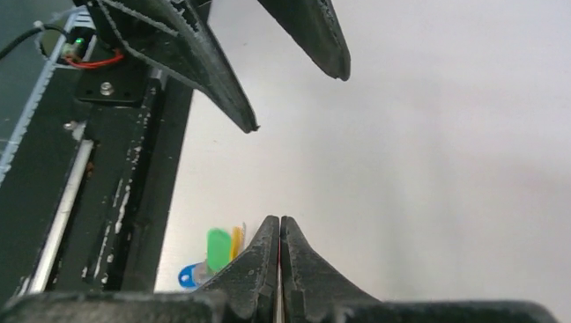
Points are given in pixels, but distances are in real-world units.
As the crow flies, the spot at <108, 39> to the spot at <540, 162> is 48.0 centimetres.
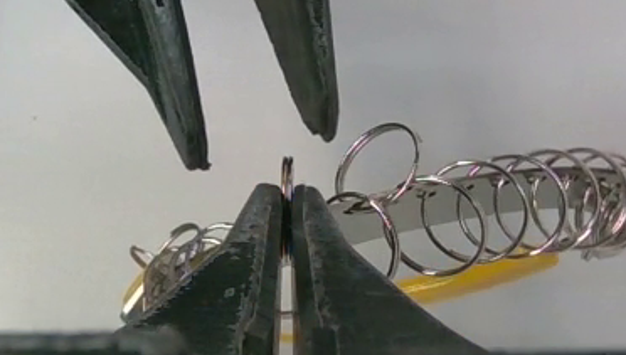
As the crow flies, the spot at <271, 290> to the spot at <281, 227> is 3.2 centimetres.
